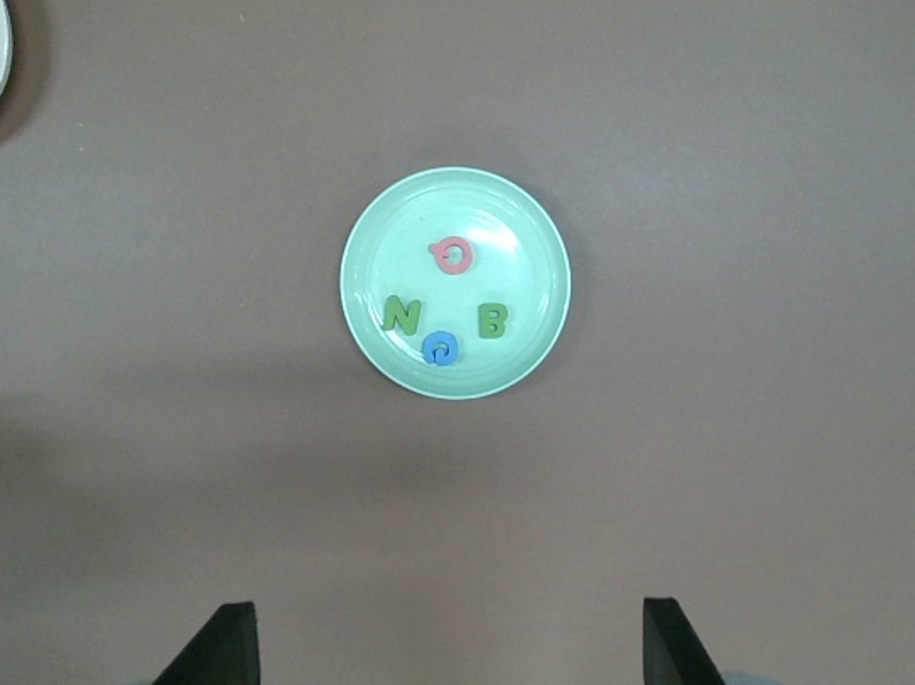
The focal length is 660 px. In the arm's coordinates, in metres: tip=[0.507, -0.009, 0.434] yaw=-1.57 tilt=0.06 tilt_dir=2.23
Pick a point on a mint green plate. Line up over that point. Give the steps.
Mint green plate: pixel (453, 270)
Spot straight below the gripper: (499, 367)
Offset right in the picture ≈ -0.041 m
Offset up in the picture ≈ 0.086 m
Picture right, in the arm's axes = (cos(yaw), sin(yaw)) = (cos(-1.57), sin(-1.57)) = (0.001, -1.000)
Picture up, in the arm's axes = (-sin(yaw), cos(yaw)) = (1.000, 0.001)
Move = offset right · picture right + offset up · picture up = -0.041 · (0.001, -1.000) + 0.086 · (1.000, 0.001) = (0.086, 0.041) m
New position = tip + move = (0.507, -0.009) + (0.086, 0.041) = (0.593, 0.032) m
Length of the move = √(0.086² + 0.041²) = 0.095 m
Lined up before the move (within 0.02 m)? 0.095 ≥ 0.02, so no
